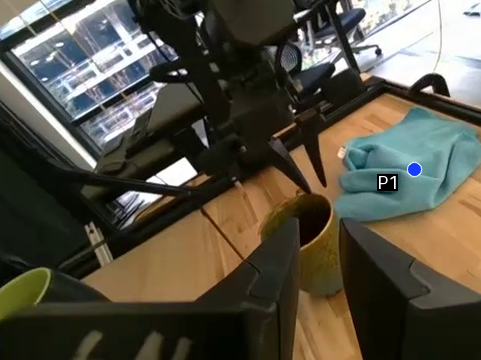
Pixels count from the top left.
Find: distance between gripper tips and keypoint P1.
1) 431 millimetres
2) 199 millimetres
1

